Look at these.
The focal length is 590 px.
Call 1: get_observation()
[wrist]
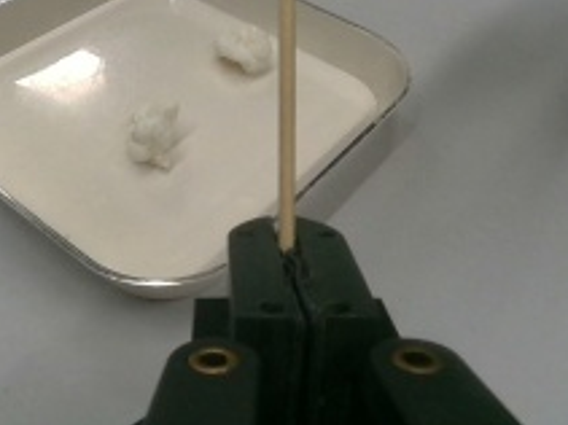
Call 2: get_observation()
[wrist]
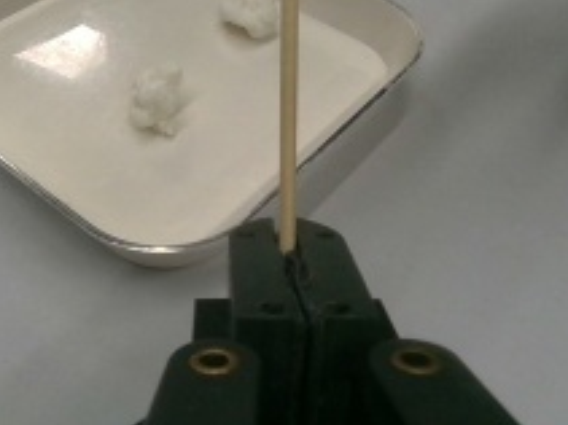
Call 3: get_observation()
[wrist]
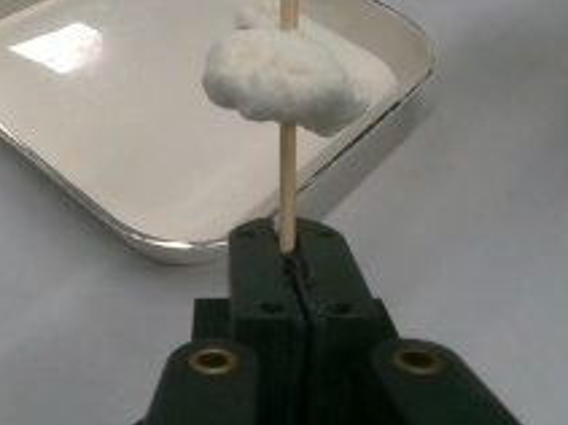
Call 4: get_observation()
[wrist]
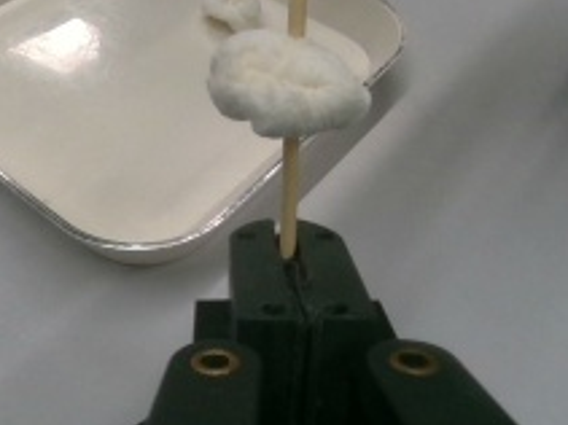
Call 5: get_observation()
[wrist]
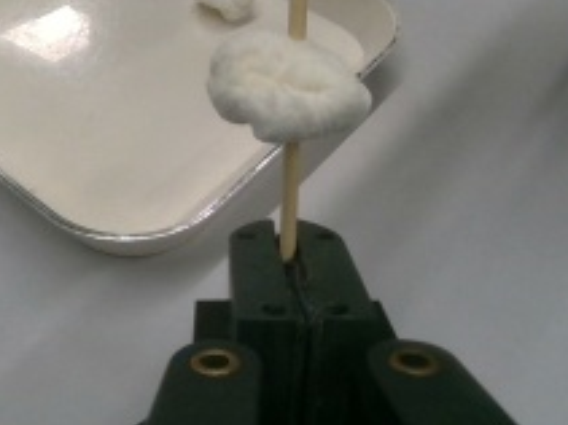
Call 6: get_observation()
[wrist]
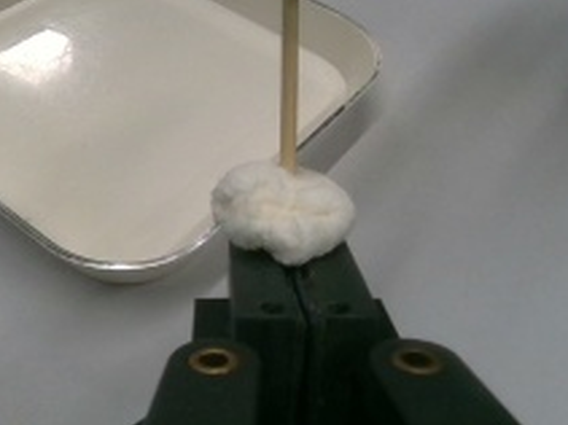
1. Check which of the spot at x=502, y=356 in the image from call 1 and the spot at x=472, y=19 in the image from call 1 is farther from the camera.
The more distant is the spot at x=472, y=19 in the image from call 1.
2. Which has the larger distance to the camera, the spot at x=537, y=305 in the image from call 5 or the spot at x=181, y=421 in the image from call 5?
The spot at x=537, y=305 in the image from call 5 is more distant.
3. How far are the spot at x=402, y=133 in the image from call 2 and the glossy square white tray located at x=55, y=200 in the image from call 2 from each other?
Roughly 12.1 centimeters in a straight line.
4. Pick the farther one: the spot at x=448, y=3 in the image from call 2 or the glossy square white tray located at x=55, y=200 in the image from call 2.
The spot at x=448, y=3 in the image from call 2 is farther.
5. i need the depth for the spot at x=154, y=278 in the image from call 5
Estimated at 15.6 centimeters.
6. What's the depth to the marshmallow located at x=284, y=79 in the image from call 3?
The marshmallow located at x=284, y=79 in the image from call 3 sits about 9.5 centimeters away.
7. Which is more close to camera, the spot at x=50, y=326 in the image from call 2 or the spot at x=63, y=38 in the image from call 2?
The spot at x=50, y=326 in the image from call 2 sits closer.
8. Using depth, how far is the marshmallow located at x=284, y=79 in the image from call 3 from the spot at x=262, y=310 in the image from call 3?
3.7 centimeters or so.
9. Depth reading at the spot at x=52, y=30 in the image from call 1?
Its depth is about 24.4 centimeters.
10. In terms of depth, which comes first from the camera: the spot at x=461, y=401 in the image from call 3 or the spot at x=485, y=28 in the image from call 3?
The spot at x=461, y=401 in the image from call 3.
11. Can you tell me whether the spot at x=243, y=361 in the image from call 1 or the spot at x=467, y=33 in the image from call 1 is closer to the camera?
The spot at x=243, y=361 in the image from call 1, it seems.
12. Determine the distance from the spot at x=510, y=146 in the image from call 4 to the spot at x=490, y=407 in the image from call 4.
The distance is about 16.4 centimeters.
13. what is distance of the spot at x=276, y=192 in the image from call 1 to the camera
The depth is 20.0 centimeters.
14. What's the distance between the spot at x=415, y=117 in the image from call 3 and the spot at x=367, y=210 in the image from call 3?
They're about 5.5 centimeters apart.
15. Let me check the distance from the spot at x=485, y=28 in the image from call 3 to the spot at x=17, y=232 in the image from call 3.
Just about 22.3 centimeters.
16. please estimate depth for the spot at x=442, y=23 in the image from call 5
Around 24.9 centimeters.
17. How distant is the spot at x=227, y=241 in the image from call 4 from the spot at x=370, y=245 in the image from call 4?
It's about 4.2 centimeters.
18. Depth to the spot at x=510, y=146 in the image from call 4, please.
I'd say 21.2 centimeters.
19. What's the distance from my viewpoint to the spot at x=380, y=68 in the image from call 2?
Around 23.1 centimeters.
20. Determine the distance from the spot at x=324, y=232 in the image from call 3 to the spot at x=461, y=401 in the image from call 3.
Somewhere around 4.8 centimeters.
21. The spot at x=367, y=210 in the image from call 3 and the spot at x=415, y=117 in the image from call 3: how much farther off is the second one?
Approximately 3.5 centimeters.
